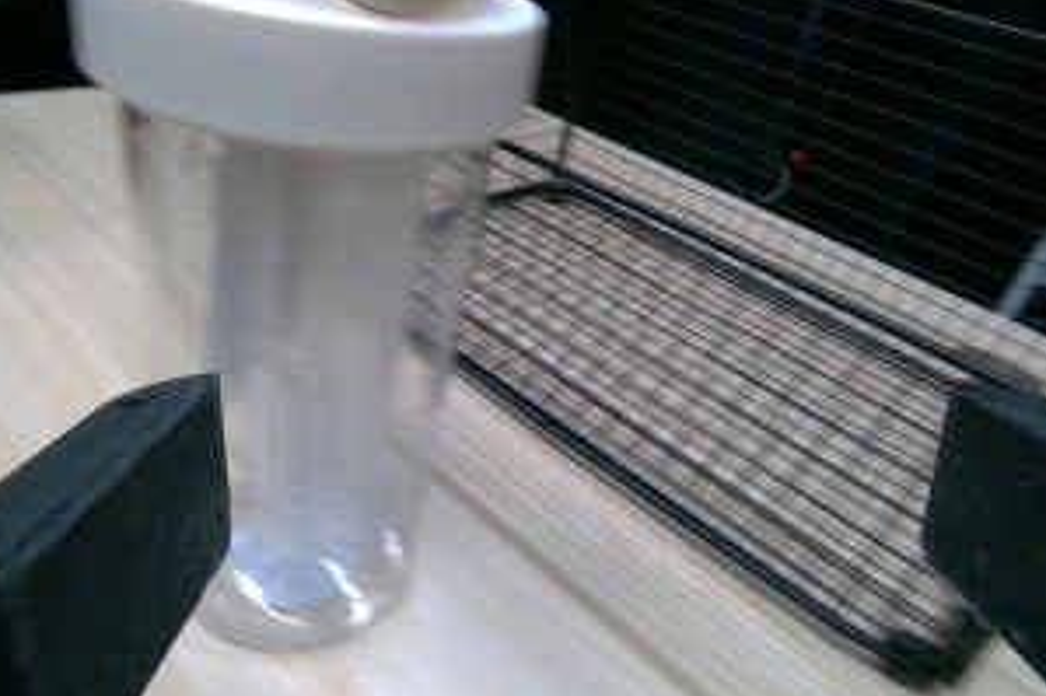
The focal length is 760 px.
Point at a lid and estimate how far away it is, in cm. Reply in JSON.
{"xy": [337, 40], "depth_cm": 11.4}
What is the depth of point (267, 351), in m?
0.150
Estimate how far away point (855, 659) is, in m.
0.240
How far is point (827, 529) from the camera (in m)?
0.285
